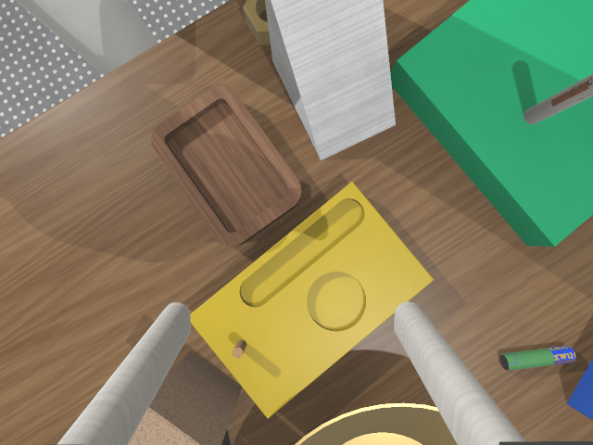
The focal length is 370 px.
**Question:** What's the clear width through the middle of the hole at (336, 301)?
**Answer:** 3.7 cm

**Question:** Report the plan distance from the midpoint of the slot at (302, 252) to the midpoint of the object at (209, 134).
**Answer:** 7.4 cm

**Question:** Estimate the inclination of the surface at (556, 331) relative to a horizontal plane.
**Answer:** 0°

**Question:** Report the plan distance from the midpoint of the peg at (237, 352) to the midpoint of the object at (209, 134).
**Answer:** 11.2 cm

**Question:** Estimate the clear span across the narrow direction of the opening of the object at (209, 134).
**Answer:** 4.7 cm

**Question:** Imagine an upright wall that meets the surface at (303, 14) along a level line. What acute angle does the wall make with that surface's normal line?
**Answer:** 49°

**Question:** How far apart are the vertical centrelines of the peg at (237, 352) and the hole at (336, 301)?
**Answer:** 6.4 cm

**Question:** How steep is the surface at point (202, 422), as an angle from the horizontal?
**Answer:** 90°

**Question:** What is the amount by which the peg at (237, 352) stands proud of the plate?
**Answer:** 1.6 cm

